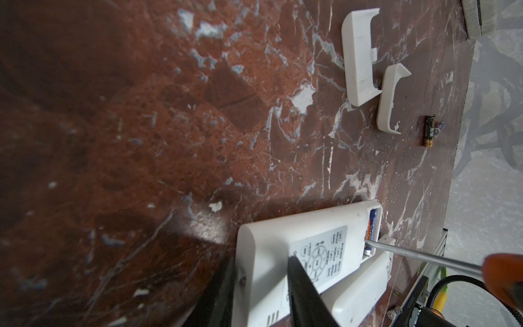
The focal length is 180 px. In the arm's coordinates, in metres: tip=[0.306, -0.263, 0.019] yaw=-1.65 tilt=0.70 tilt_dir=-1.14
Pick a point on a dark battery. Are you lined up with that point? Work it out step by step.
Dark battery: at (429, 118)
Where the gripper would land, going straight down: (259, 269)
Offset right in the picture ≈ 0.300 m
Offset up in the picture ≈ 0.084 m
Picture right, in the arm's axes = (cos(yaw), sin(yaw)) = (cos(-1.65), sin(-1.65)) = (-0.079, -0.997)
Picture up, in the arm's axes = (-sin(yaw), cos(yaw)) = (0.997, -0.079)
Move = offset right × picture right + offset up × picture up = 0.300 × (-0.079, -0.997) + 0.084 × (0.997, -0.079) = (0.060, -0.306) m
Target = tip + move = (0.306, -0.263) + (0.060, -0.306) = (0.366, -0.569) m
Distance to move = √(0.060² + (-0.306)²) = 0.312 m
Lined up (within 0.02 m)? 0.312 ≥ 0.02, so no
